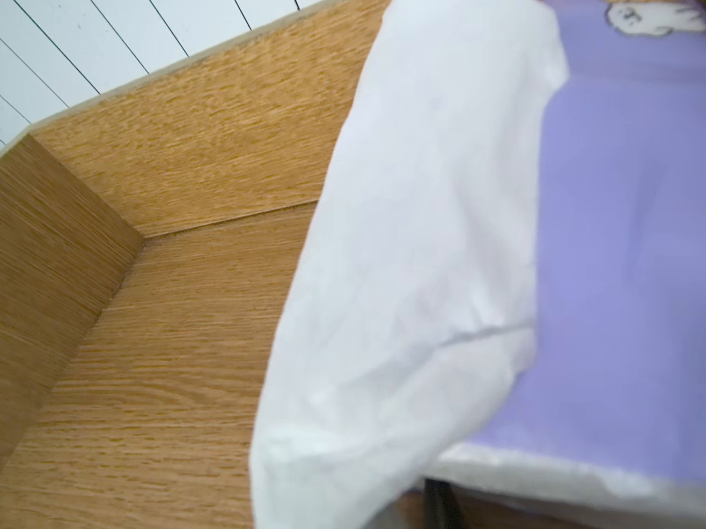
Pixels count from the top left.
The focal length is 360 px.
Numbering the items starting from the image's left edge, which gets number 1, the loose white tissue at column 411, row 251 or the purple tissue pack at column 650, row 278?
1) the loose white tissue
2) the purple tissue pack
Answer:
1
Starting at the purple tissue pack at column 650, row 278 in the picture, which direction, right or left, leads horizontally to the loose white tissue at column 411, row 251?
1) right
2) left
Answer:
2
